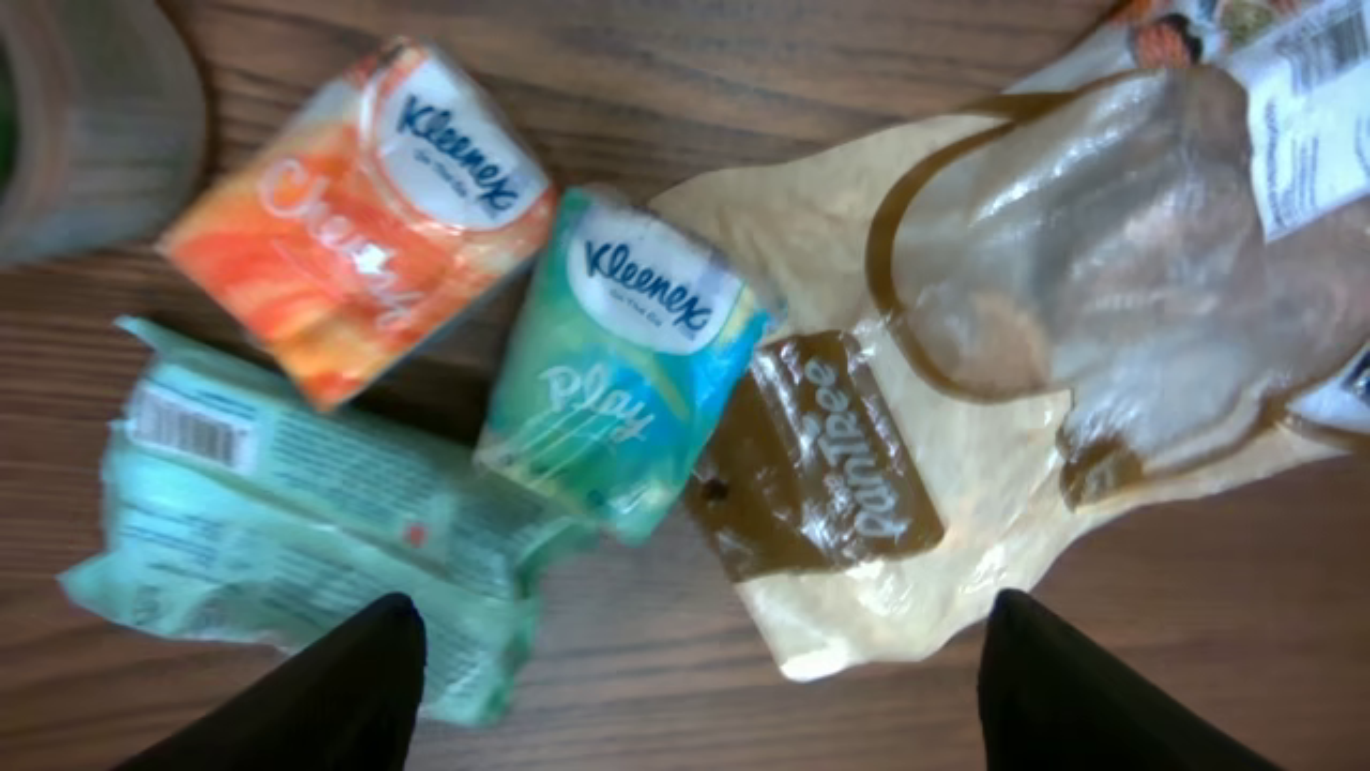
Nudge the orange Kleenex packet at 388,210 a little rightward in the picture: are the teal packet at 638,330 and the orange Kleenex packet at 388,210 then closer together or further apart? Answer: closer together
If the picture were mirrored horizontally, on which side of the orange Kleenex packet at 388,210 would the teal packet at 638,330 show up, left or right? Answer: left
